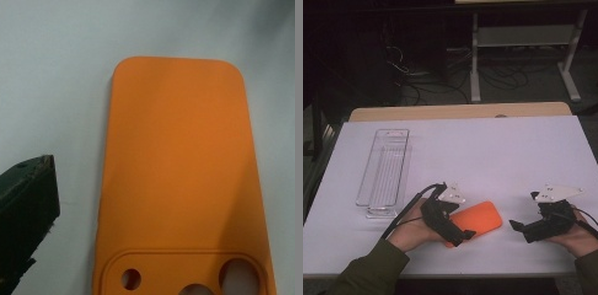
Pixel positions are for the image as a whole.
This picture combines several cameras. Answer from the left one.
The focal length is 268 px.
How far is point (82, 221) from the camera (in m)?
0.12
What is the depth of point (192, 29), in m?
0.18
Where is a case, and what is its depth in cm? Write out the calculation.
Position in the image: (182, 171)
Edges: (103, 175), (257, 175)
Apparent span = 257 - 103 = 154 px
True span ≈ 7.3 cm
Depth = focal length · true span / apparent span = 268 · 7.3 / 154 = 12.7 cm
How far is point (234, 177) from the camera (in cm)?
12.6
